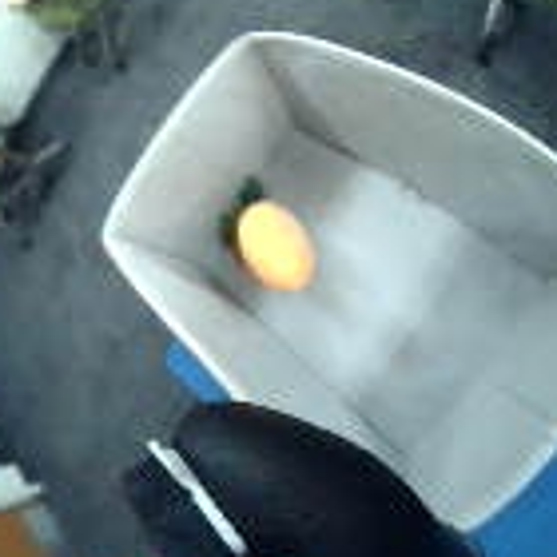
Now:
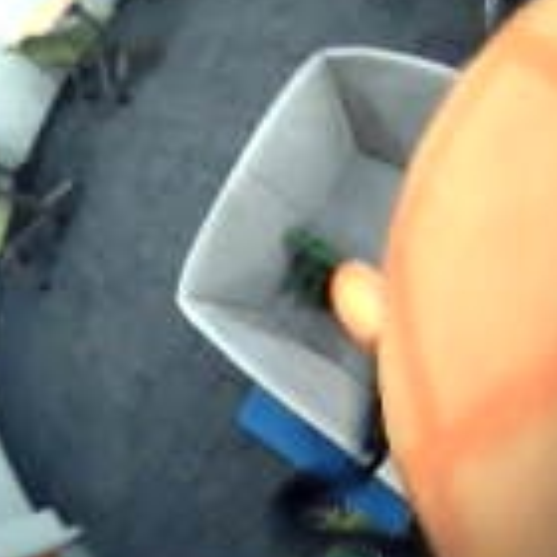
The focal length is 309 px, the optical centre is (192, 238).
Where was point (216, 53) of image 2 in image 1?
[224, 27]
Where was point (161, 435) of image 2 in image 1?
[130, 405]
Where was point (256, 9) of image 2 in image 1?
out of view
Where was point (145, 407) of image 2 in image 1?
[116, 376]
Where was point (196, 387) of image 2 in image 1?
[170, 359]
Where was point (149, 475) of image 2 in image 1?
[115, 444]
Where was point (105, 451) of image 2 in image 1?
[73, 418]
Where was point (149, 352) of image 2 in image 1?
[125, 319]
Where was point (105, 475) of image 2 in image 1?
[71, 442]
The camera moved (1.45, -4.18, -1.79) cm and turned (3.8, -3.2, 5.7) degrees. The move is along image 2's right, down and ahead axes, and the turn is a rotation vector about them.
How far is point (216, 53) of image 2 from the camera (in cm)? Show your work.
In image 1: (224, 27)
Lens distortion: too large to triangulate
Depth: about 168.2 cm
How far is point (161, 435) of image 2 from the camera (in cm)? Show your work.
In image 1: (130, 405)
Lens distortion: too large to triangulate
Depth: about 138.0 cm
